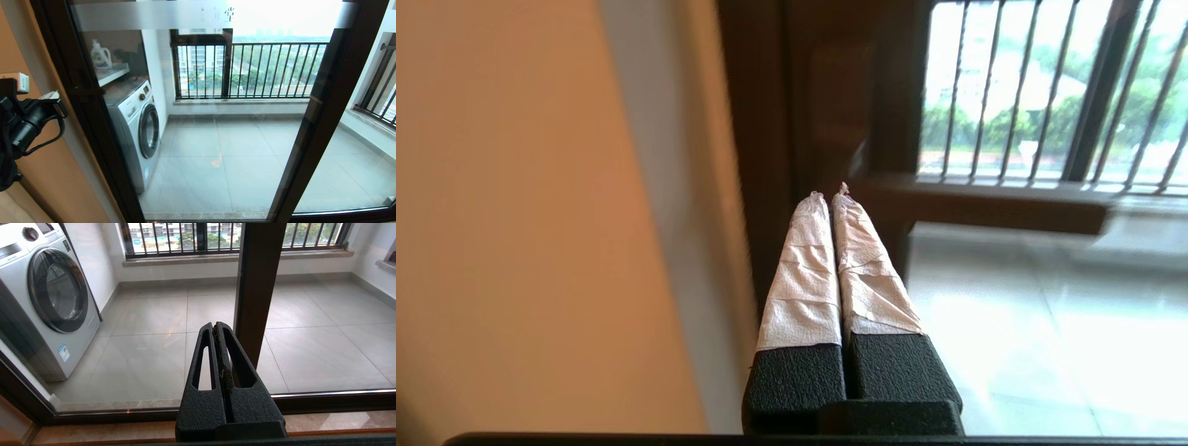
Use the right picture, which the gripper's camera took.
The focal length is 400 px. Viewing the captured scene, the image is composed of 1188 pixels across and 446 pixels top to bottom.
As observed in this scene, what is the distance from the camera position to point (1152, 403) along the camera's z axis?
1276 millimetres

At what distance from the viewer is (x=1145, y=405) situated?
1273 millimetres

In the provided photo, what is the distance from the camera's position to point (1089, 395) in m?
1.307

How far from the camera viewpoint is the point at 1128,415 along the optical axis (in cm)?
124.4
